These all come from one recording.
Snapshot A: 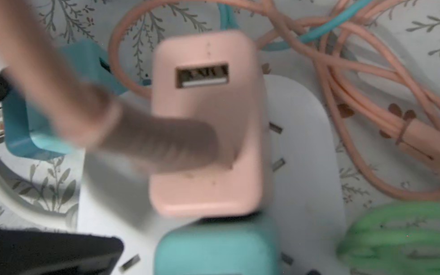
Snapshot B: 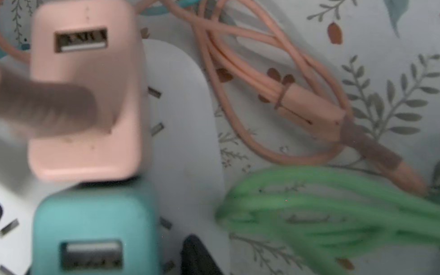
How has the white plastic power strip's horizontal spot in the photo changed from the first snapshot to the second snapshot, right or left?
left
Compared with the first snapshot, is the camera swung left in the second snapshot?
no
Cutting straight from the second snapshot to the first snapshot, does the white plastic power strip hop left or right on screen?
right
